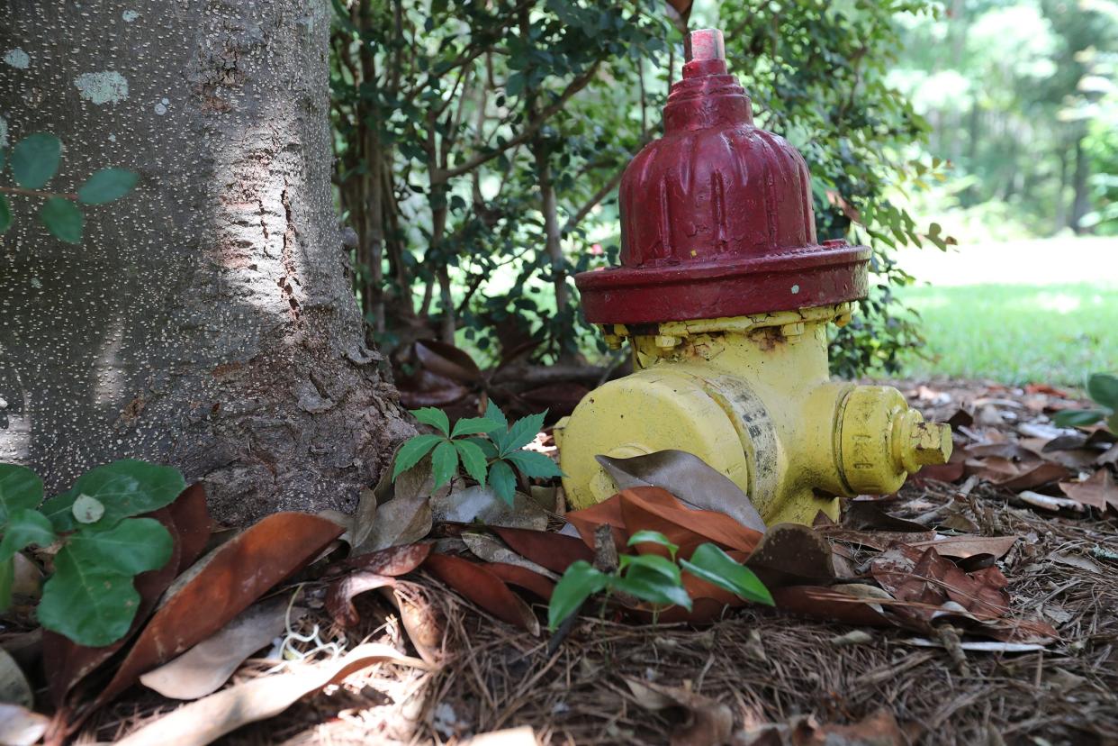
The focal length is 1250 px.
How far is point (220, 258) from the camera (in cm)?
94.1
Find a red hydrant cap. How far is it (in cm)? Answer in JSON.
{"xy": [717, 214], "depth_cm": 102.4}
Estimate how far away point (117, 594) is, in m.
0.771
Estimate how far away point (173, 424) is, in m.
0.932
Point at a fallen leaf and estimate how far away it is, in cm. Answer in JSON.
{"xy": [222, 588], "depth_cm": 80.4}
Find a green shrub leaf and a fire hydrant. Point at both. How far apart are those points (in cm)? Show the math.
Green shrub leaf: at (87, 602), depth: about 76.3 cm
Fire hydrant: at (734, 321), depth: about 102.1 cm
Offset in the image plane: about 46.7 cm
Depth offset = 102.1 - 76.3 = 25.8 cm
Total distance = sqrt(offset in the image plane^2 + depth offset^2) = sqrt(46.7^2 + 25.8^2) = 53.4 cm
